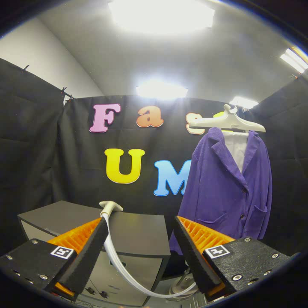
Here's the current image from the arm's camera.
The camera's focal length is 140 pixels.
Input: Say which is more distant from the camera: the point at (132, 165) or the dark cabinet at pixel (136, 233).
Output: the point at (132, 165)
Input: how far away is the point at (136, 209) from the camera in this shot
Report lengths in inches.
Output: 41 in
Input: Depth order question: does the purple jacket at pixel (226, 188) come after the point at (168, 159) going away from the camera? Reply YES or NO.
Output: NO
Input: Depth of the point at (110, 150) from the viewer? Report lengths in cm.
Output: 113 cm
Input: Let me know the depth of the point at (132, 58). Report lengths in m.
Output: 1.81 m
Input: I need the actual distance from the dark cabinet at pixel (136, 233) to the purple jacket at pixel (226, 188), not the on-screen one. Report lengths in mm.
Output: 380 mm
